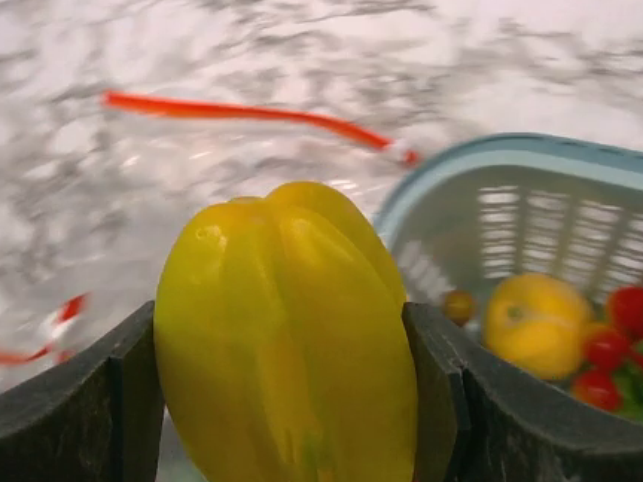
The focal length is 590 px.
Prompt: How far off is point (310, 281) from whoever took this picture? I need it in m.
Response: 0.115

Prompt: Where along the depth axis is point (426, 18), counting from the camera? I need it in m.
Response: 0.487

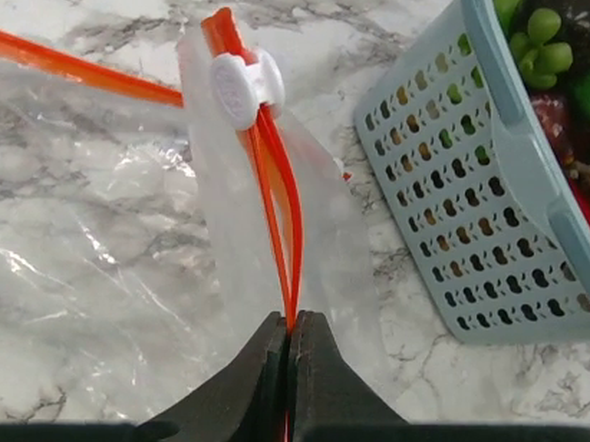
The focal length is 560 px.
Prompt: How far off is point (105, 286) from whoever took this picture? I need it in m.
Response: 0.346

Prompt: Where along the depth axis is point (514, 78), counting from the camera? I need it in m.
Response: 0.321

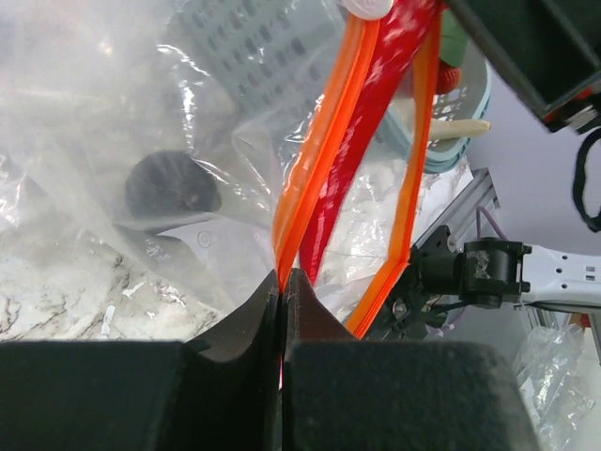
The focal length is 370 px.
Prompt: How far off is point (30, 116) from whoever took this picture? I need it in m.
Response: 0.263

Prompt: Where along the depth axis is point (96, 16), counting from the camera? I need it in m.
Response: 0.296

